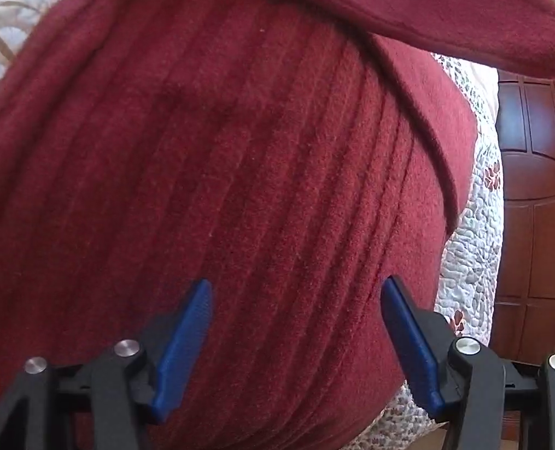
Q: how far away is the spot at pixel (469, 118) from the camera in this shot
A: 14.6 in
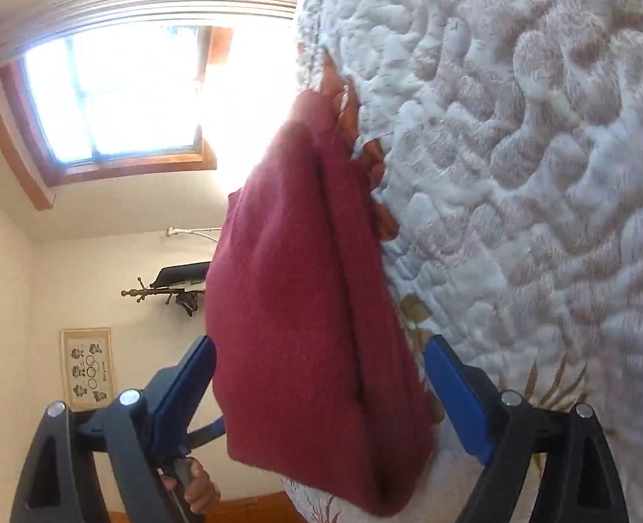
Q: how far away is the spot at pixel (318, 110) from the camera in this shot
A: 7.2 in
